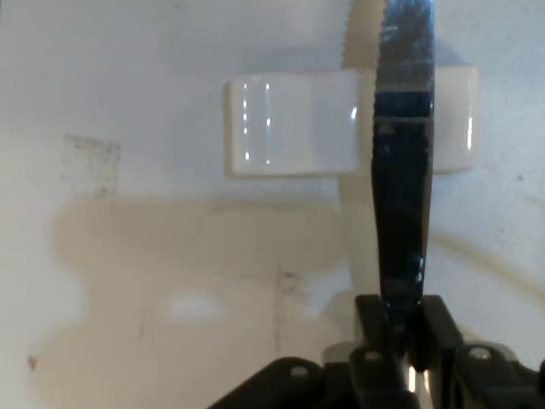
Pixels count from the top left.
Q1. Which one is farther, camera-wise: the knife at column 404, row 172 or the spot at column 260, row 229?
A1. the spot at column 260, row 229

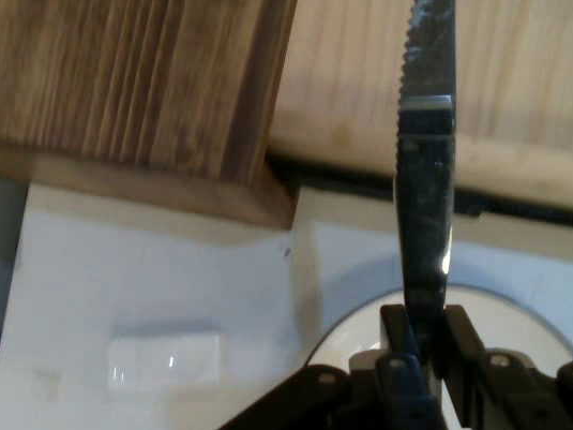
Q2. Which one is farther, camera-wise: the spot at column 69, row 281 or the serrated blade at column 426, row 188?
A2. the spot at column 69, row 281

